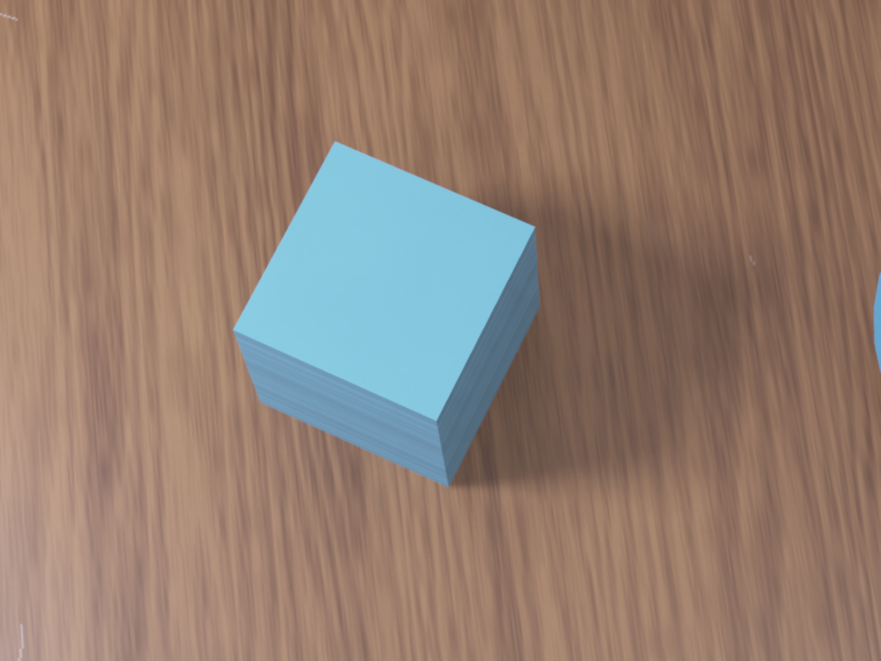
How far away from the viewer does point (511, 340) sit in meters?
0.620

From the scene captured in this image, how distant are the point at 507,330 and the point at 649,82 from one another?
85 mm

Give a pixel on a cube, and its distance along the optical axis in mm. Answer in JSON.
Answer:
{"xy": [391, 312], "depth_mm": 585}

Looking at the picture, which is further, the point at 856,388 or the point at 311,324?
the point at 856,388

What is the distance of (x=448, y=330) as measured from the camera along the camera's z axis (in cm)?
58.3

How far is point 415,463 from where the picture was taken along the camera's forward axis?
617 millimetres

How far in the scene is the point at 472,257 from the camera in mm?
588

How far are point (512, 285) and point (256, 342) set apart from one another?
0.192ft

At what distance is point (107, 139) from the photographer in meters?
0.658

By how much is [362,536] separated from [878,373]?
5.03 inches

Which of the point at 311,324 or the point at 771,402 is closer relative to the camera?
the point at 311,324

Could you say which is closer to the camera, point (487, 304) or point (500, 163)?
point (487, 304)

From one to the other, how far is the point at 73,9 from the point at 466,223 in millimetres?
140

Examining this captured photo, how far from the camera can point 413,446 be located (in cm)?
60.4

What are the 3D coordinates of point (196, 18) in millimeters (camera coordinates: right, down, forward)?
(-62, -79, 669)

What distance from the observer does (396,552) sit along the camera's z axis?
61.8 centimetres

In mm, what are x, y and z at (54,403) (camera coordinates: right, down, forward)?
(-92, 17, 635)

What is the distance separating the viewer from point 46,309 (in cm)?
64.4
